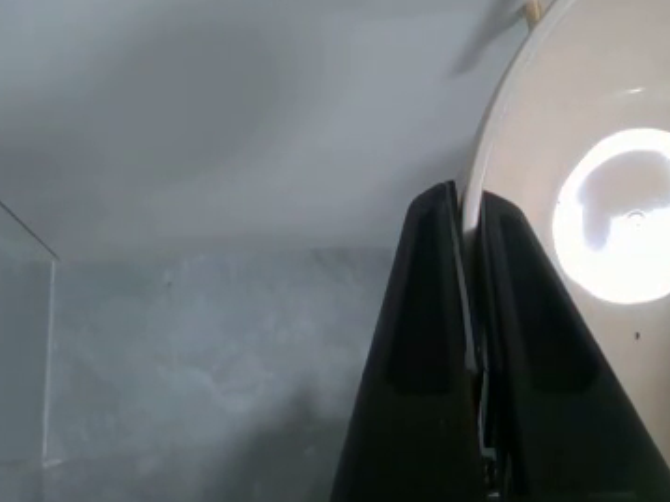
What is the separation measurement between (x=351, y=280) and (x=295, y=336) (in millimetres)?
105

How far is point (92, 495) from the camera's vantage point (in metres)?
0.72

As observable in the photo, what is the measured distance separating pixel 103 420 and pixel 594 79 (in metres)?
0.73

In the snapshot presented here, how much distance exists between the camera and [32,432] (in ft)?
2.29

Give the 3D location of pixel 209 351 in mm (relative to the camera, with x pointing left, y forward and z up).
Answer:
(150, 782, -123)

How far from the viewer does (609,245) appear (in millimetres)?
158

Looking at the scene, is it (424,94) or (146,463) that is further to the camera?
(146,463)

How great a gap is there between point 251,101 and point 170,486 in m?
0.53

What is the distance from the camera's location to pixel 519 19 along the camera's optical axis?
32.3 centimetres

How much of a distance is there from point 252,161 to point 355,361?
0.40 m

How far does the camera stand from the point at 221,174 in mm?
499

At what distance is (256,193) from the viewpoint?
1.807ft

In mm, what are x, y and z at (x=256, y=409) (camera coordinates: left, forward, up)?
(93, 774, -195)

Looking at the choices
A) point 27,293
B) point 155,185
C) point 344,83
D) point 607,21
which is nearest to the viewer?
point 607,21

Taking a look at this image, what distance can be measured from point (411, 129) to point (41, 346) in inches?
20.49

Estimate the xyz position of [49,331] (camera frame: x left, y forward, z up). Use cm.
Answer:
(32.7, 75.9, -9.3)

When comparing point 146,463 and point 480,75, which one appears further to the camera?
point 146,463

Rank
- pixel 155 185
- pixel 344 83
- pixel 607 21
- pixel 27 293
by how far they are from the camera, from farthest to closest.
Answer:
pixel 27 293 → pixel 155 185 → pixel 344 83 → pixel 607 21

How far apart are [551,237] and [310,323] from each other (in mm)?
667

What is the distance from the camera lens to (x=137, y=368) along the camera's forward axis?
0.76 m

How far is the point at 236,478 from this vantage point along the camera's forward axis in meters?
0.75

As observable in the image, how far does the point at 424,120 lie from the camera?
0.43 meters
